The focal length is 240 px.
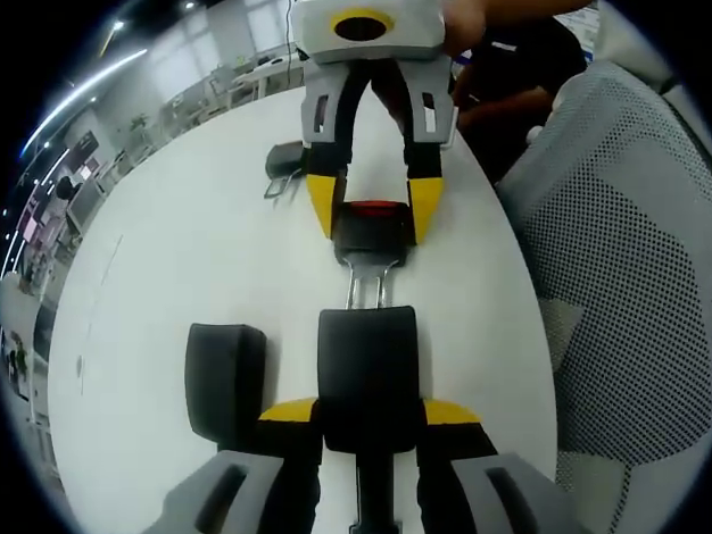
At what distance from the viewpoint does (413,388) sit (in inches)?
3.74

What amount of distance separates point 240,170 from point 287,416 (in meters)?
0.292

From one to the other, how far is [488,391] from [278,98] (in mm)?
624

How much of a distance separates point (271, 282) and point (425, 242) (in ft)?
0.400

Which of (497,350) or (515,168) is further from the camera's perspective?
(515,168)

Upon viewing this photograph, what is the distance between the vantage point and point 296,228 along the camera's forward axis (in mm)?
201

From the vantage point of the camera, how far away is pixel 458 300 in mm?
151

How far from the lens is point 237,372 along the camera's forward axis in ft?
0.380

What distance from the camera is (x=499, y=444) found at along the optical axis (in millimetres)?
96

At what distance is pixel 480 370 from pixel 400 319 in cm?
6.9

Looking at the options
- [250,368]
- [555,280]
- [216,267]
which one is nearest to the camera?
[250,368]

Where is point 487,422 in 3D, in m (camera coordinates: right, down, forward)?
(0.078, 0.092, 0.106)

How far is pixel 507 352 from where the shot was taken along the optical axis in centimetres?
12.7

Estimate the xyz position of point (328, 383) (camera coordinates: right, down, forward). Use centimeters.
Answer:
(-1.3, 5.2, 9.9)

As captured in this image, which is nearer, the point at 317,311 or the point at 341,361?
the point at 341,361

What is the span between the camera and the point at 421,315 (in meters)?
0.149

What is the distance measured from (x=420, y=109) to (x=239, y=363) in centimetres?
18.4

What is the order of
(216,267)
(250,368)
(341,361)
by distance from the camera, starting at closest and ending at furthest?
(341,361) → (250,368) → (216,267)

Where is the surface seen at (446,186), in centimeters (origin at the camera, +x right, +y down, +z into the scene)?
(8.5, -7.8, 21.0)

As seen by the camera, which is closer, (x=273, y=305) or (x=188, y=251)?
(x=273, y=305)

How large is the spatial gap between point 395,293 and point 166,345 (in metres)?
0.204

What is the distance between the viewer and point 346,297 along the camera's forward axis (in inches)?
6.41

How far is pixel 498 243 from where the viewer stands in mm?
171
